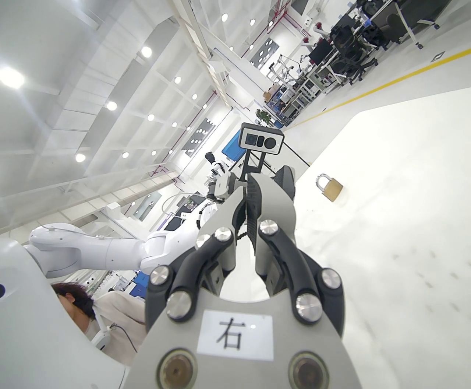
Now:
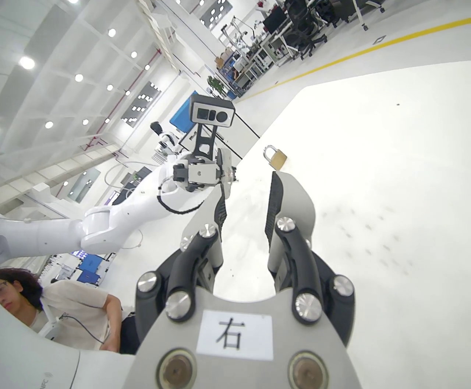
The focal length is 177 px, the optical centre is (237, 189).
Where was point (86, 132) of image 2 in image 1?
[153, 161]
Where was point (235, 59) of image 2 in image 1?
[282, 92]
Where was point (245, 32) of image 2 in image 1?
[292, 67]
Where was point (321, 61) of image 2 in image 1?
[372, 84]
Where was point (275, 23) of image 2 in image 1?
[321, 54]
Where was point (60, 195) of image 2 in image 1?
[128, 213]
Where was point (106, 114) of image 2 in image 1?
[170, 146]
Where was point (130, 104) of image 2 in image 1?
[190, 137]
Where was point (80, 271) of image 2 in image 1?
[134, 284]
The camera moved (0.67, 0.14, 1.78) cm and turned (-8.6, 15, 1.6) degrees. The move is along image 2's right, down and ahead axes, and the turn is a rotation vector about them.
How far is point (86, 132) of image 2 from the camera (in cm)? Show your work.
In image 1: (153, 161)
Lens distortion: too large to triangulate
Estimated depth ≈ 519.0 cm
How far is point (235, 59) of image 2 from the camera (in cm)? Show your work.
In image 1: (282, 92)
Lens distortion: too large to triangulate
Estimated depth ≈ 493.0 cm
